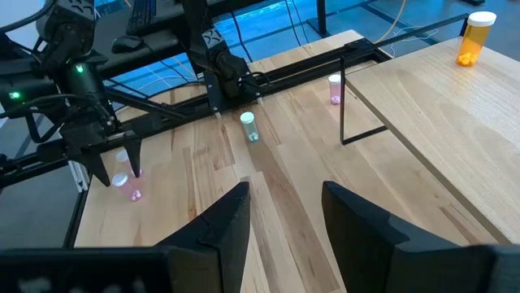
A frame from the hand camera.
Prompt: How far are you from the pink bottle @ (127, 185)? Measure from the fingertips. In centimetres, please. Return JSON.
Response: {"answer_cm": 44.8}

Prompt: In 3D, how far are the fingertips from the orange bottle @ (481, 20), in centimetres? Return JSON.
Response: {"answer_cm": 36.0}

